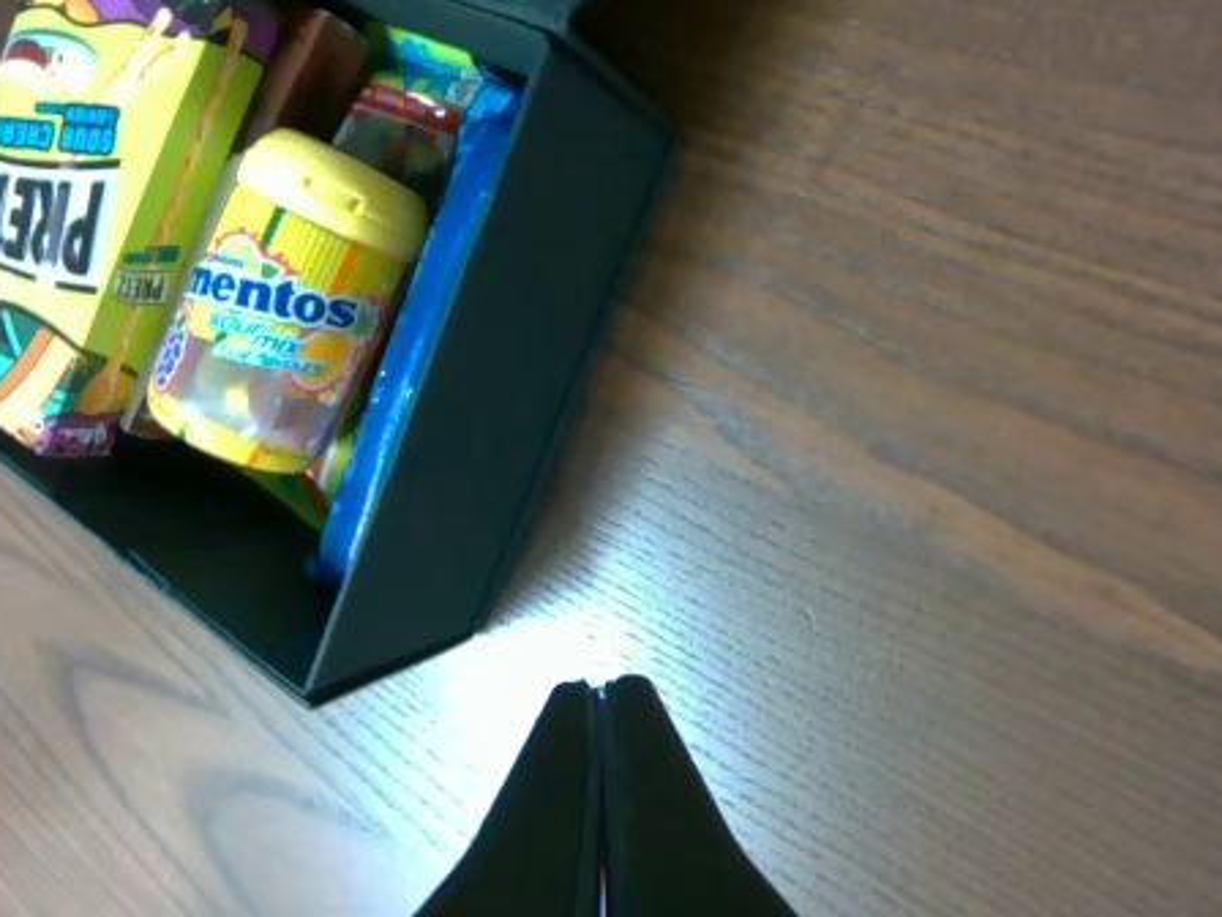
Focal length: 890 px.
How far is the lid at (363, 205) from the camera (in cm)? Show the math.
Physical span ≈ 5.2 cm
Endpoints: (253, 150), (424, 236)
Apparent span = sqrt((424 - 253)^2 + (236 - 150)^2) = 191 px
Distance = focal length * physical span / apparent span = 890 * 5.2 / 191 = 24.2 cm
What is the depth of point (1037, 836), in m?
0.228
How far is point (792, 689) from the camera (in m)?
0.256
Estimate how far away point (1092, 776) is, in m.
0.223
